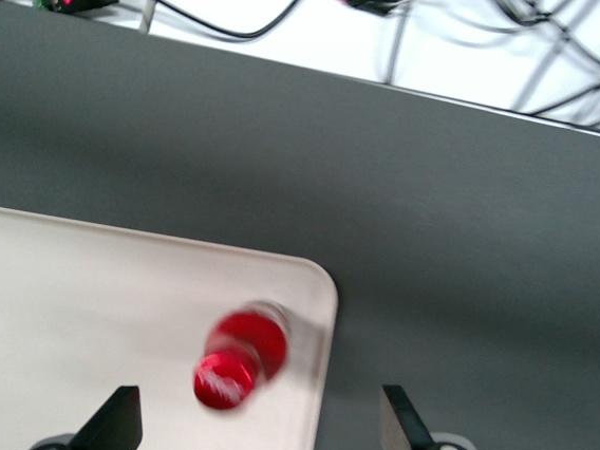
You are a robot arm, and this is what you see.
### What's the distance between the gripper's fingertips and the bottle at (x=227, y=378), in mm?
36 mm

